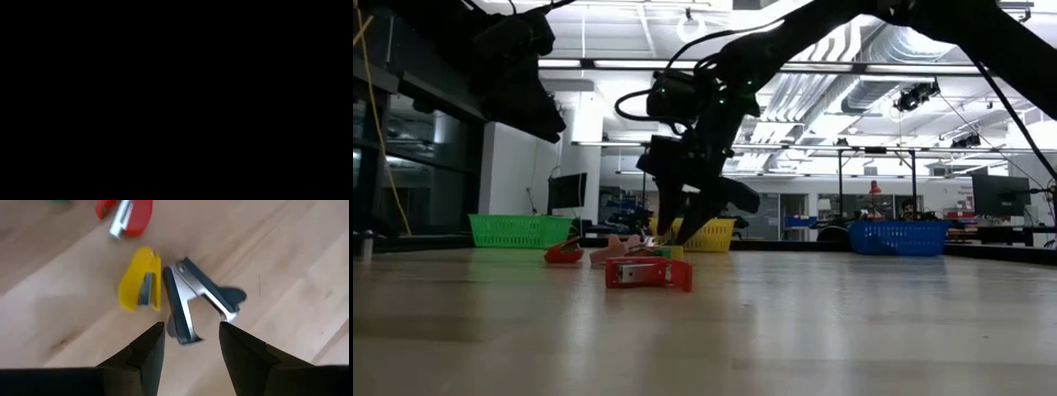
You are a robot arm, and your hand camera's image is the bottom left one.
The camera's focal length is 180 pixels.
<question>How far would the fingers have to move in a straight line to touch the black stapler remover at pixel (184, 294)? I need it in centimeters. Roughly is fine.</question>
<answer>2</answer>
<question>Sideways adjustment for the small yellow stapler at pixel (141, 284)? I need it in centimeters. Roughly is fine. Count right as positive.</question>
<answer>-3</answer>
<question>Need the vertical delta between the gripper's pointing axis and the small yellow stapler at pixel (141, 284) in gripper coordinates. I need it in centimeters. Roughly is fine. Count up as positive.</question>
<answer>3</answer>
